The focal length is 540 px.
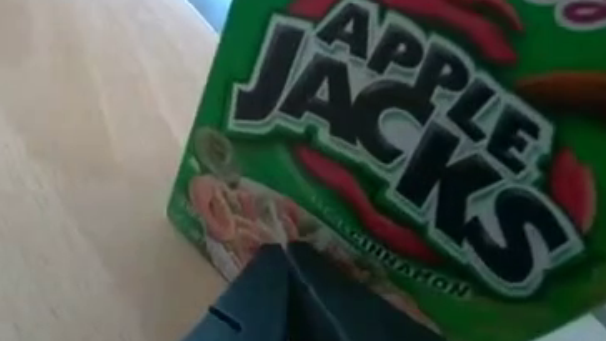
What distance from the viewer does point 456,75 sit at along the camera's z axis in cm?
7.3

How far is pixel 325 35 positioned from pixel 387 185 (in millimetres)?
26

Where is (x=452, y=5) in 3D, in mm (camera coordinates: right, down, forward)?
(18, -21, 69)

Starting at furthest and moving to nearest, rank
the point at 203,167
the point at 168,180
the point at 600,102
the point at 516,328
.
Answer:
the point at 168,180
the point at 203,167
the point at 516,328
the point at 600,102

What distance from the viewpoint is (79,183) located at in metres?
0.138

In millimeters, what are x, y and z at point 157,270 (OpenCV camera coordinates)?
(-37, 25, 132)

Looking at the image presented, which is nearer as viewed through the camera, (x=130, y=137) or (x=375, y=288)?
(x=375, y=288)

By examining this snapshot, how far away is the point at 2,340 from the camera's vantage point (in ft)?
0.359

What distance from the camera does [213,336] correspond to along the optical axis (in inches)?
2.56

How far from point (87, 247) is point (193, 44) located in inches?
3.35

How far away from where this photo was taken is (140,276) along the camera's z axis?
0.425 feet

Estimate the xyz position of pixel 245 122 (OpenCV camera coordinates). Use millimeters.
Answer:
(-11, -9, 104)

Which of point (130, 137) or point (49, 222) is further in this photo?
point (130, 137)

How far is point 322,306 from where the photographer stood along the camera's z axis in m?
0.077

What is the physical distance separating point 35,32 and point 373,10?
0.428 feet

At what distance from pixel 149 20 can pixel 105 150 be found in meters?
0.060

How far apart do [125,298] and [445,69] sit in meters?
0.091

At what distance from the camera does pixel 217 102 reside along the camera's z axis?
0.107 metres

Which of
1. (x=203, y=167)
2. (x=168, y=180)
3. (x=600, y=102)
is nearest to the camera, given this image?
(x=600, y=102)

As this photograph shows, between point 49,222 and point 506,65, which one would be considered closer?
point 506,65

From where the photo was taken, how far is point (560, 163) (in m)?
0.071

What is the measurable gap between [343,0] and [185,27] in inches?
4.82

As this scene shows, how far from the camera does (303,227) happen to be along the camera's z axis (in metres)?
0.107
